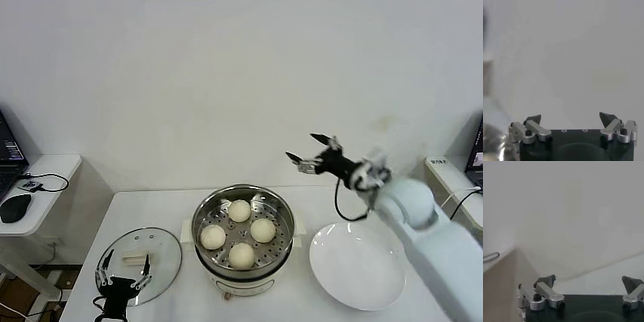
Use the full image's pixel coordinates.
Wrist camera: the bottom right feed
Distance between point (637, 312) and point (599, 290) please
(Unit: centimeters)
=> I get 37.8 cm.
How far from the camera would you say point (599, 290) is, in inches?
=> 19.8 in, roughly.
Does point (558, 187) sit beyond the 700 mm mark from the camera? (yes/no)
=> No.
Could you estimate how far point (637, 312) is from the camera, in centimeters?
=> About 13.8 cm from the camera.
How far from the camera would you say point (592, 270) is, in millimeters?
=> I'd say 641 mm.
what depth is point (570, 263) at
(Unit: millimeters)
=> I'd say 651 mm.
